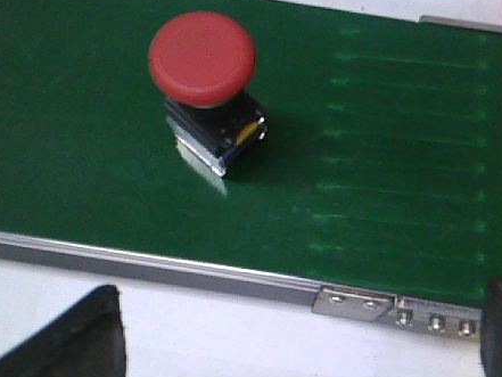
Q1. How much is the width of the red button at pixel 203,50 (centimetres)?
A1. around 3.8cm

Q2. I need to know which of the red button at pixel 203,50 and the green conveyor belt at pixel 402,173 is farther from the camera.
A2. the green conveyor belt

